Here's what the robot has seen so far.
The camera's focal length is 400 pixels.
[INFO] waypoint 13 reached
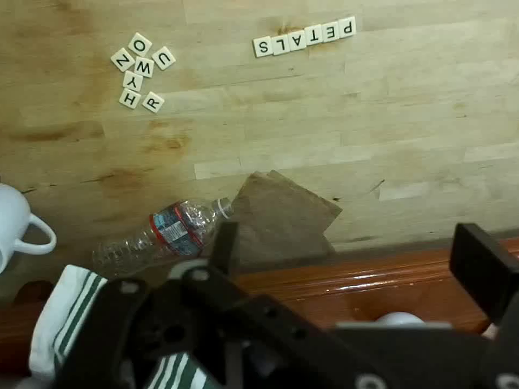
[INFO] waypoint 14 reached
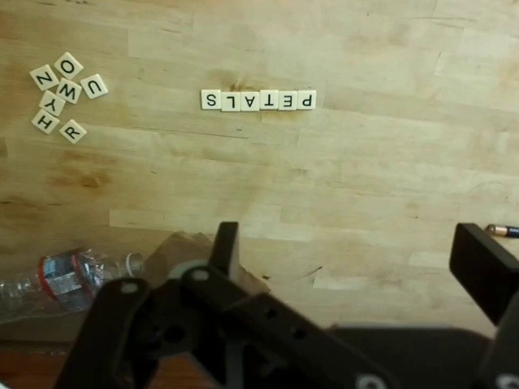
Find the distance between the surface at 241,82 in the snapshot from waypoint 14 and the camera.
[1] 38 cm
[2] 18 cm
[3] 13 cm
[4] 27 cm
1

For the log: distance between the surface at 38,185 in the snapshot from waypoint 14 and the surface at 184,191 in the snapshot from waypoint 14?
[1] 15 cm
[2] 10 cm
1

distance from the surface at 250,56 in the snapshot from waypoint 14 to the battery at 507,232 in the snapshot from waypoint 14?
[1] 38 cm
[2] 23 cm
1

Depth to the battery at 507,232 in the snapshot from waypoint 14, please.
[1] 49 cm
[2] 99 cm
1

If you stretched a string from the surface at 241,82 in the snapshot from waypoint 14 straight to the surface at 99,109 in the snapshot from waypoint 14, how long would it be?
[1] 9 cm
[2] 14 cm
2

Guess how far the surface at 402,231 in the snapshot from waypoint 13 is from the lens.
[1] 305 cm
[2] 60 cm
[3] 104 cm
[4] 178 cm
2

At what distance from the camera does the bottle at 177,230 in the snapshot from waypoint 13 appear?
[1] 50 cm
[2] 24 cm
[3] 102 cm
1

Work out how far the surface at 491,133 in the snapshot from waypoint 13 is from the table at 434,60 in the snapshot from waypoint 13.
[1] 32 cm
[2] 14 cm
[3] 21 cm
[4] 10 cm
2

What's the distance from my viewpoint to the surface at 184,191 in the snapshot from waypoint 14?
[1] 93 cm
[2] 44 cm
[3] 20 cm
2

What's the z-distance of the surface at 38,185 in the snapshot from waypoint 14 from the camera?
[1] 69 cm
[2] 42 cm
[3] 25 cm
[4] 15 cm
2

